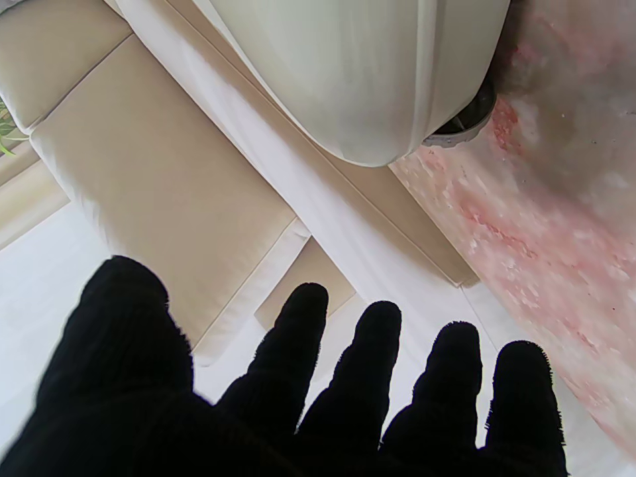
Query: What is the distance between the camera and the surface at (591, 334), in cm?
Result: It's about 29.9 centimetres away.
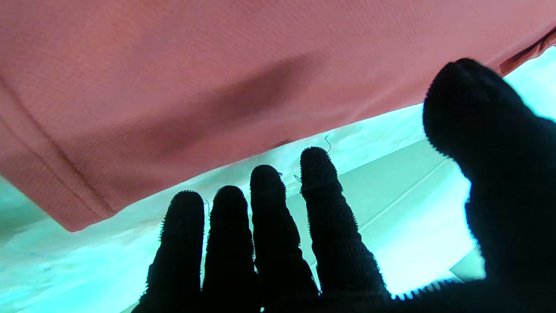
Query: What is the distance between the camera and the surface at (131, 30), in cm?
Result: It's about 8.0 centimetres away.
